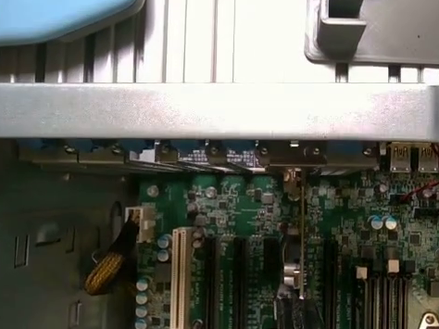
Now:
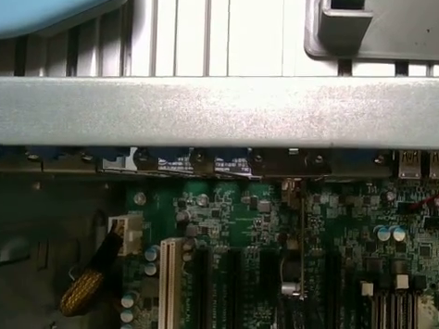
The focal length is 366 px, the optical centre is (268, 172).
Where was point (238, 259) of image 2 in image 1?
[243, 246]
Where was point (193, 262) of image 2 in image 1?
[202, 249]
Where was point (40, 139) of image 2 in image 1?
[89, 133]
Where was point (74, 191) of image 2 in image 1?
[95, 183]
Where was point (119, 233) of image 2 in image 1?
[135, 221]
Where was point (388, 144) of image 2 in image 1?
[371, 137]
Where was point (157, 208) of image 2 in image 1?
[169, 199]
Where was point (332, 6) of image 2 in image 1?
[330, 15]
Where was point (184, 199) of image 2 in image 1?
[194, 192]
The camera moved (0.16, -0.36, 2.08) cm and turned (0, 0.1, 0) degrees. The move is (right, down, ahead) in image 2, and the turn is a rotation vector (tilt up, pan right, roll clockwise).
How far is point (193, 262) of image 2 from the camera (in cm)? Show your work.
In image 1: (202, 249)
Lens distortion: small
Corrected for the turn = (202, 249) rotated by (0, -0.1, 0) degrees = (201, 249)
Shift in y = 249 - 262 = -13 px
Pixels from centre = 249 - 172 = 77 px
Depth = (focal length × move down - pixels from centre × move ahead) / shift = (366 × (-0.36) - 77 × 2.08) / (-13) = (-131.76 - 160.16) / (-13) = -291.92 / (-13) = 22.5 cm
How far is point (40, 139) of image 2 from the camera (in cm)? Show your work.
In image 1: (89, 133)
Lens distortion: small
Corrected for the turn = (89, 133) rotated by (0, -0.1, 0) degrees = (88, 133)
Shift in x = 88 - 40 = 48 px
Pixels from centre = 88 - 268 = -180 px
Depth = (focal length × move right - pixels from centre × move ahead) / shift = (366 × 0.16 - (-180) × 2.08) / 48 = (58.56 - (-374.4)) / 48 = 432.96 / 48 = 9.0 cm
